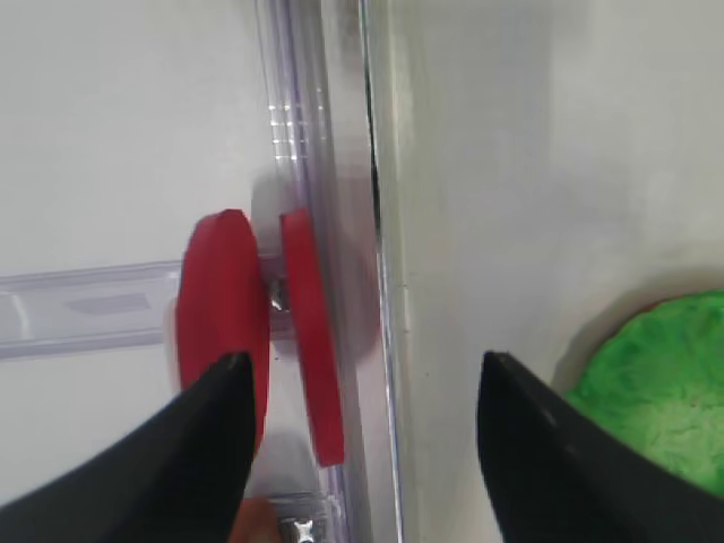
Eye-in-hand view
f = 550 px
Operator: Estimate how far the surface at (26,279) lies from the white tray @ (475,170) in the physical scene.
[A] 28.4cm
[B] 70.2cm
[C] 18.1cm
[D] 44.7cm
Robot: [C] 18.1cm
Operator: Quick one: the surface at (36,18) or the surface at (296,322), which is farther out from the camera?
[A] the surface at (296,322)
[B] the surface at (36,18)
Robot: [B] the surface at (36,18)
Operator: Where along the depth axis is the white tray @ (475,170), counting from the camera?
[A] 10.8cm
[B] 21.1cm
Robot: [B] 21.1cm
